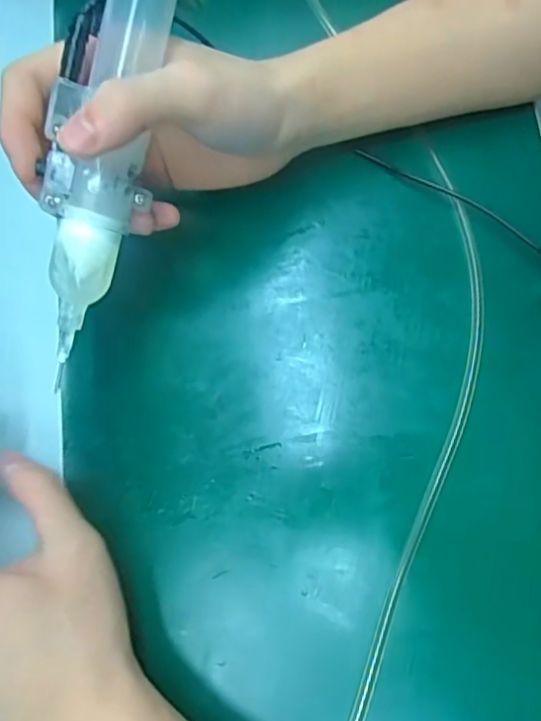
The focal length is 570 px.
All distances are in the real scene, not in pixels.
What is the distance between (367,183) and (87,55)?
16.2 cm

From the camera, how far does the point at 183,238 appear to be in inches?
13.21

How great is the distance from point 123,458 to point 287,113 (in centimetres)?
19.7

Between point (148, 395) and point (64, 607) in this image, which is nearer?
point (64, 607)

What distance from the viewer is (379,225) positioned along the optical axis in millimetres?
338

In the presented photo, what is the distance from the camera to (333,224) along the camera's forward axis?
341 millimetres

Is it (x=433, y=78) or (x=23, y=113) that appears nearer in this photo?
(x=23, y=113)

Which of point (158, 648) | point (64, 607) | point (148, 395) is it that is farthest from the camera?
point (148, 395)

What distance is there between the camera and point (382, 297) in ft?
1.070

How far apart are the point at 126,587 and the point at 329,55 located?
0.287 metres

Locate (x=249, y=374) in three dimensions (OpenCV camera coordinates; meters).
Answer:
(-0.010, 0.008, 0.322)

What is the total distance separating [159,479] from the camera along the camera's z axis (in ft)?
1.013

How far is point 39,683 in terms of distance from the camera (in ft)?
0.773

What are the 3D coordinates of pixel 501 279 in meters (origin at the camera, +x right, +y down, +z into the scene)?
(0.138, -0.048, 0.327)

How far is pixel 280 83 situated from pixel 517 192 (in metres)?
0.158

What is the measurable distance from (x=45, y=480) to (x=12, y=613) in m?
0.061

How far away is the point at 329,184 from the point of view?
34.6 cm

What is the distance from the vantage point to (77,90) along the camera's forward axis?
0.254m

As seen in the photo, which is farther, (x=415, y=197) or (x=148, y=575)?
(x=415, y=197)

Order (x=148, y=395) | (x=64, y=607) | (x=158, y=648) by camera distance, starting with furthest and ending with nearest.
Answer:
1. (x=148, y=395)
2. (x=158, y=648)
3. (x=64, y=607)

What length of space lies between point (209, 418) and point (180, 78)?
0.529 ft

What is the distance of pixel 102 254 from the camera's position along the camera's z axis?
10.30 inches

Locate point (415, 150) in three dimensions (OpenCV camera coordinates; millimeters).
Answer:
(88, -125, 339)
